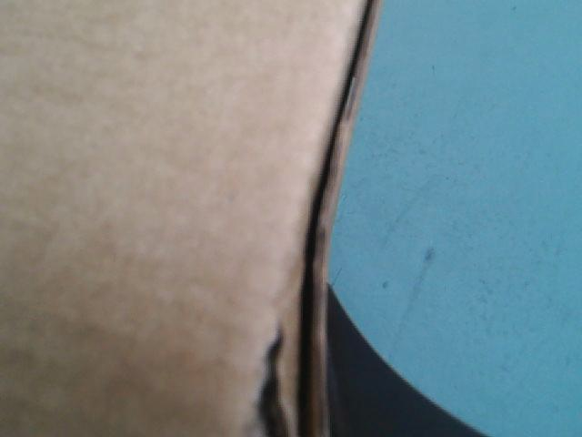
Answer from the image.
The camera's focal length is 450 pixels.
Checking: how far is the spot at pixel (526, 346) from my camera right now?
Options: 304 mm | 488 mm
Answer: 304 mm
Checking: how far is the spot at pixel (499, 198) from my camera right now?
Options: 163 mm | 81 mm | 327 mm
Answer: 327 mm
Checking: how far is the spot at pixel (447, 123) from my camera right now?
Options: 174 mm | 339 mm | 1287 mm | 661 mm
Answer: 339 mm
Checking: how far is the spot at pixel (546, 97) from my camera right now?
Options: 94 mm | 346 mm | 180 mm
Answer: 346 mm
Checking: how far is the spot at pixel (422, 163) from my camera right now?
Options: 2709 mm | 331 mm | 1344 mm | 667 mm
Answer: 331 mm
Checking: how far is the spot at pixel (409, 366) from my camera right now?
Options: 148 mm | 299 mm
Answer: 299 mm
